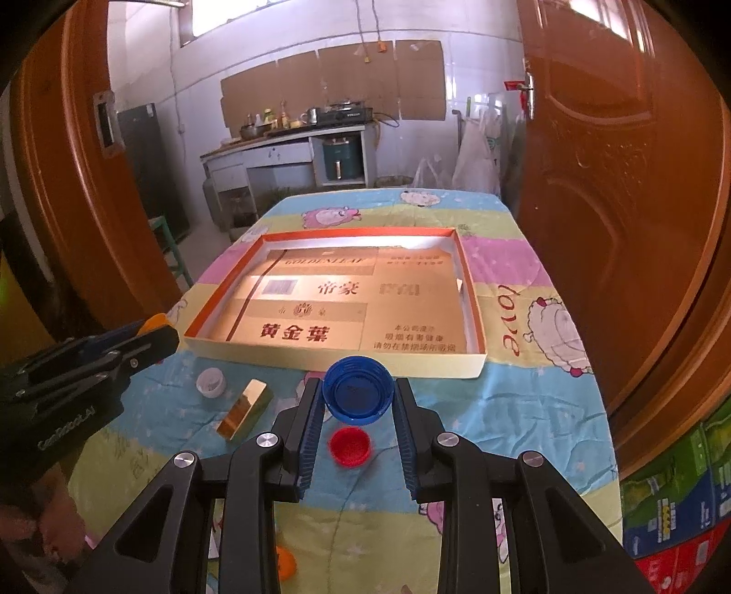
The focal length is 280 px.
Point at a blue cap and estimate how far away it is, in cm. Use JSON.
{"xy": [357, 393], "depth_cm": 12.1}
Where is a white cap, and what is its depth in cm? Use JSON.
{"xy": [210, 383], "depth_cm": 24.0}
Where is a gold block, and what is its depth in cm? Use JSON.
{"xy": [245, 409], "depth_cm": 21.1}
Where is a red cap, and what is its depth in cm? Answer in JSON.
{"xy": [350, 447], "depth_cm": 19.2}
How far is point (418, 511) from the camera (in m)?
0.153
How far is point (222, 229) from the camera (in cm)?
219.9
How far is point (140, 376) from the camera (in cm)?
25.8
